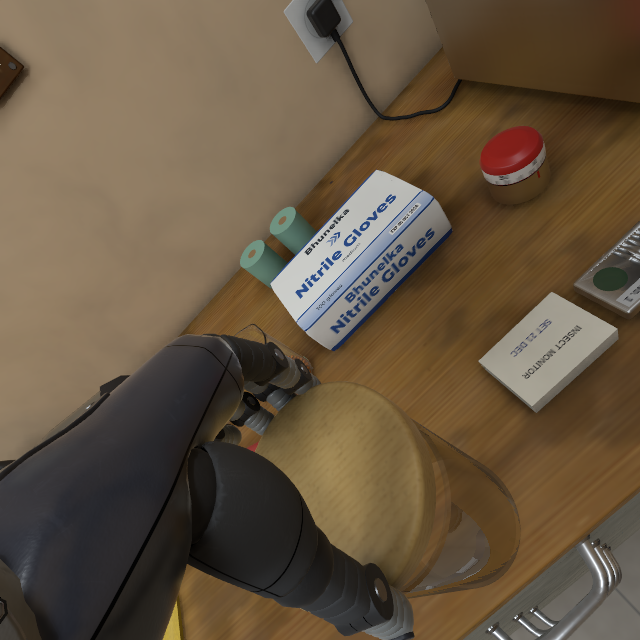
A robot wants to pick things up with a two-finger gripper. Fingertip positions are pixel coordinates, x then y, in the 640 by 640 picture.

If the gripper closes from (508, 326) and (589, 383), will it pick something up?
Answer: Yes

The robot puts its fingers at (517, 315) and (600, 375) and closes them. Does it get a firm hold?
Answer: Yes

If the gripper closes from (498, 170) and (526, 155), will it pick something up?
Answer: No

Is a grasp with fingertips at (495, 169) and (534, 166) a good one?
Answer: No

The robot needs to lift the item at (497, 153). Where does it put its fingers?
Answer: [[475, 183], [558, 148]]

